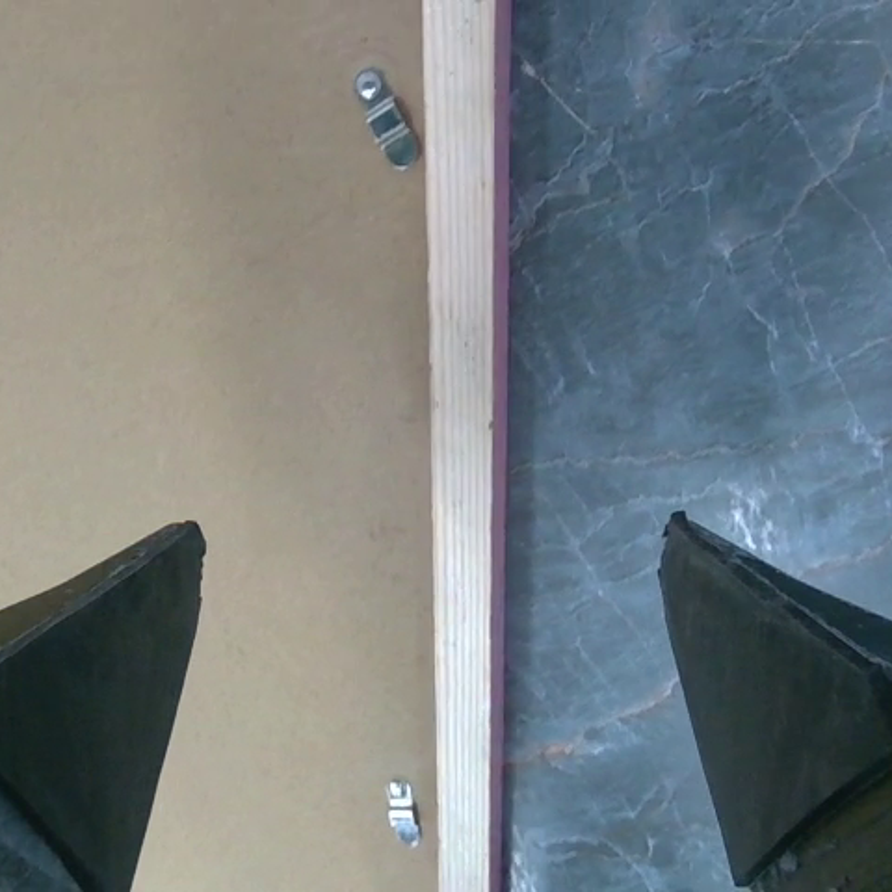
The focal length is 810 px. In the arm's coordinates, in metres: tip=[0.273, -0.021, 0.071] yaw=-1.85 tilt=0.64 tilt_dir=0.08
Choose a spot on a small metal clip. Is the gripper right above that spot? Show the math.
Small metal clip: at (385, 116)
Where the gripper would land: (481, 463)
Error right in the picture ≈ -0.027 m
Error up in the picture ≈ 0.080 m
Picture right, in the arm's axes = (cos(yaw), sin(yaw)) = (cos(-1.85), sin(-1.85)) = (-0.276, -0.961)
Picture up, in the arm's axes = (-sin(yaw), cos(yaw)) = (0.961, -0.276)
Move = error right × picture right + error up × picture up = -0.027 × (-0.276, -0.961) + 0.080 × (0.961, -0.276) = (0.084, 0.004) m
Target = tip + move = (0.273, -0.021) + (0.084, 0.004) = (0.357, -0.017) m
Distance to move = √(0.084² + 0.004²) = 0.084 m
Lined up (within 0.02 m)? 0.084 ≥ 0.02, so no
